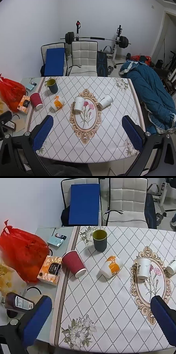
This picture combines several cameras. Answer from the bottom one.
Prompt: Which is closer: the bottle at pixel (x=15, y=301), the white paper cup at pixel (x=175, y=264)?
Response: bottle

Prompt: How far would I have to move to get from the bottle at pixel (x=15, y=301) to the patterned tablecloth at pixel (x=109, y=310) in a straight line? Measure in meters. A rough figure will do.
Response: 0.39

Prompt: What size is the red paper cup at pixel (x=73, y=264) along its longest edge? Measure in meters. A rough figure will do.
Response: 0.12

Prompt: Estimate, in the real 3D scene, the distance from the white paper cup at pixel (x=175, y=264) to the red paper cup at pixel (x=73, y=264). Measure in meters. A rough figure will do.
Response: 0.49

Prompt: Measure the tissue box at pixel (x=50, y=270) to the red plastic bag at pixel (x=23, y=249), straight line. Measure in meters. A rough figure will do.
Response: 0.17

Prompt: Tell me how far into the scene the red plastic bag at pixel (x=23, y=249) sits, measured from the camera. Measure in meters. A rough figure will do.
Response: 0.48

